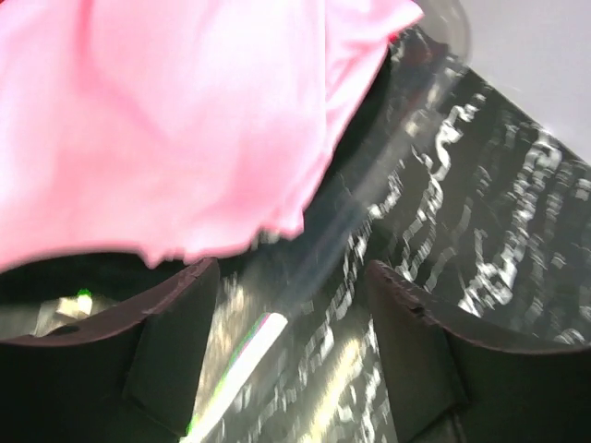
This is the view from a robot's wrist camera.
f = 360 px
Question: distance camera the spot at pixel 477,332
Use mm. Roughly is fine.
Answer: 79 mm

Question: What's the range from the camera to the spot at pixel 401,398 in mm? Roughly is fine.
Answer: 103 mm

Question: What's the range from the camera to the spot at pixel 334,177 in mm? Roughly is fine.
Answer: 357 mm

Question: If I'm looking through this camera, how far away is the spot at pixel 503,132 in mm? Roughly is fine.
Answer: 422 mm

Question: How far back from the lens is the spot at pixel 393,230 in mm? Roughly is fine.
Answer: 378 mm

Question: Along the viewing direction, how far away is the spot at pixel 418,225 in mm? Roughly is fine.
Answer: 387 mm

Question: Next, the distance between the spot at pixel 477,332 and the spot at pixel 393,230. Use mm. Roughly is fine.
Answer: 305 mm

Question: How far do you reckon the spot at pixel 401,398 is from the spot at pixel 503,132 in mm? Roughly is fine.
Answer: 416 mm

